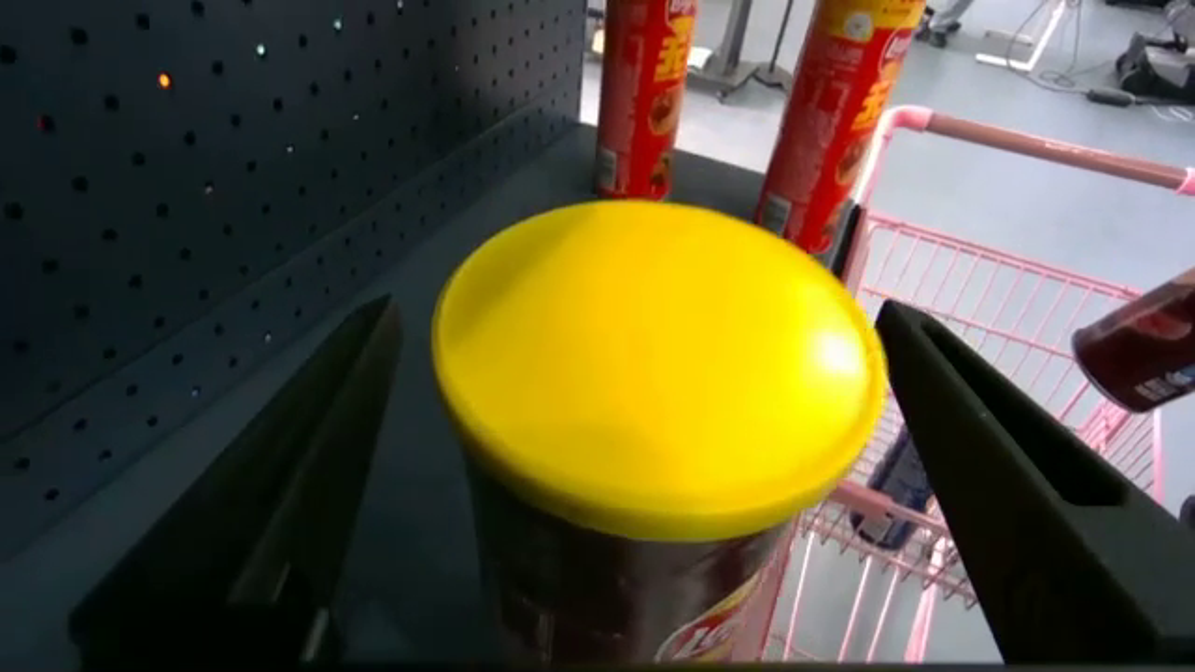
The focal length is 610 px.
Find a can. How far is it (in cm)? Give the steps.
Position in the image: (628, 148)
Edge pixels: (602, 95), (680, 100)
Apparent span = √((680 − 602)² + (100 − 95)²) = 78 px
Physical span ≈ 5.9 cm
Depth = focal length × physical span / apparent span = 610 × 5.9 / 78 = 46.1 cm
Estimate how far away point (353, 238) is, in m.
0.411
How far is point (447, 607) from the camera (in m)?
0.262
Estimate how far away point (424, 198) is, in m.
0.470
